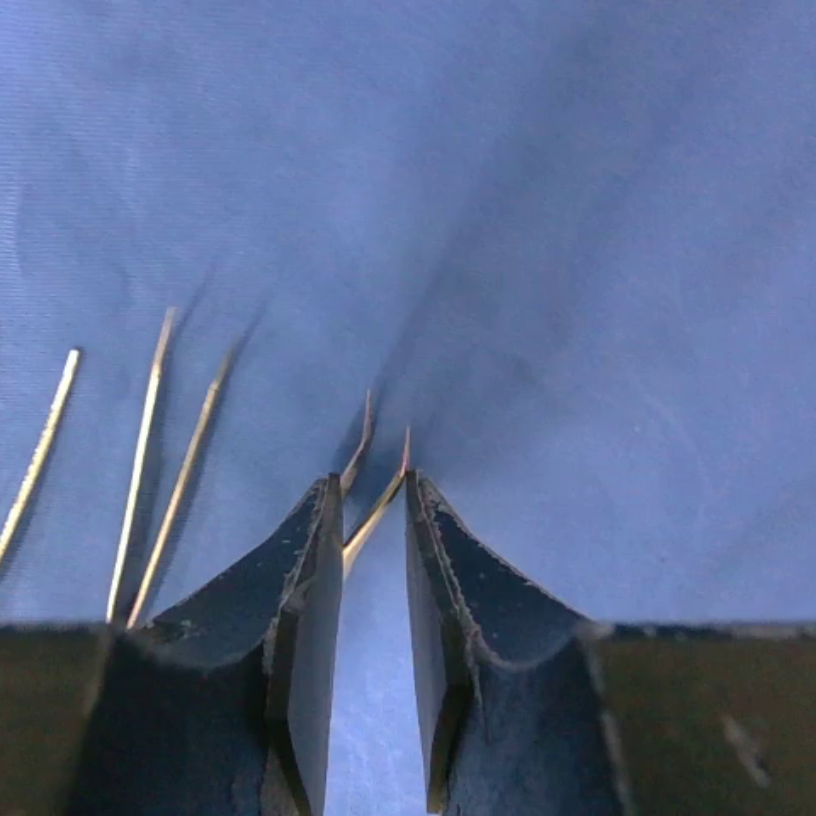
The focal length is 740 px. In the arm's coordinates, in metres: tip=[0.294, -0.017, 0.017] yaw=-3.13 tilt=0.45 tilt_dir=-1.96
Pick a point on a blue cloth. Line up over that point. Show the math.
Blue cloth: pixel (687, 242)
Where the gripper would land: (367, 475)
Error right in the picture: about 0.064 m
Error up in the picture: about 0.047 m
Picture right, in the arm's axes = (cos(yaw), sin(yaw)) = (cos(-3.13), sin(-3.13)) = (-1.000, -0.012)
Picture up, in the arm's axes = (-sin(yaw), cos(yaw)) = (0.012, -1.000)
Move = error right * picture right + error up * picture up = 0.064 * (-1.000, -0.012) + 0.047 * (0.012, -1.000) = (-0.063, -0.048) m
New position = tip + move = (0.294, -0.017) + (-0.063, -0.048) = (0.231, -0.065) m
Distance to move = sqrt((-0.063)^2 + (-0.048)^2) = 0.079 m
Lined up to begin with (within 0.02 m)? 0.079 >= 0.02, so no
